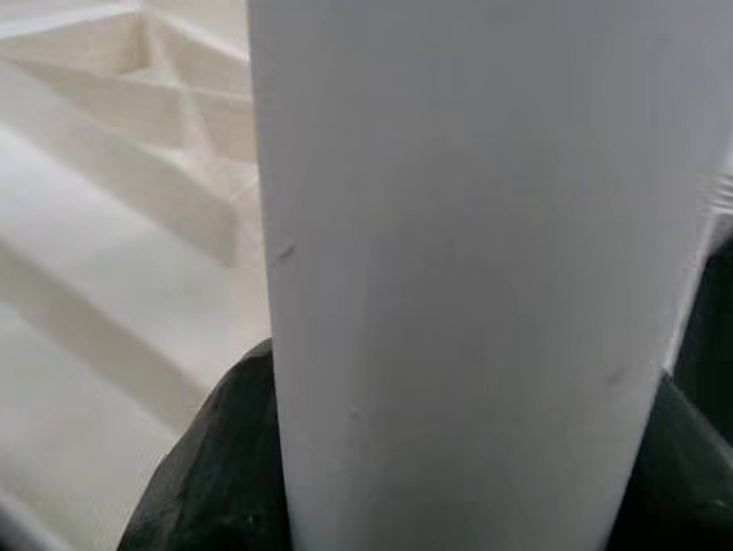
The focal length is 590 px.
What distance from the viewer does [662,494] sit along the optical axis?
2.22 inches

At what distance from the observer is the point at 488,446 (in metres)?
0.052

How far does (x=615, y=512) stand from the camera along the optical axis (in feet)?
0.194

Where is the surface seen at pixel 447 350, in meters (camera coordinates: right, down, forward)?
(0.007, 0.006, 0.051)

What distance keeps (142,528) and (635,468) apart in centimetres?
4.9

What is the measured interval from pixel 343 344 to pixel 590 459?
0.082ft

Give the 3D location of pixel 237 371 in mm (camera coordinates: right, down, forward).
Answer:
(-16, 12, 73)

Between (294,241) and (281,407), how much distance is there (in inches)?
0.68

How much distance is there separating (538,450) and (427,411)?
1.1 cm

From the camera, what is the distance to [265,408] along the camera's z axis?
0.214 feet

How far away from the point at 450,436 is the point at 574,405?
0.011 m

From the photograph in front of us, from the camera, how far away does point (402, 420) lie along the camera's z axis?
0.052 meters

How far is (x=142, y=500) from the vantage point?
0.201 ft

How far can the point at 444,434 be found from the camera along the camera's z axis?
5.2cm

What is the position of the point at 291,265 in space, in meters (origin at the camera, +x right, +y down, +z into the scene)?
(-0.007, -0.001, 0.055)

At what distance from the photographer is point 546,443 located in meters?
0.052

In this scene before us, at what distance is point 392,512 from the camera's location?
0.055 metres
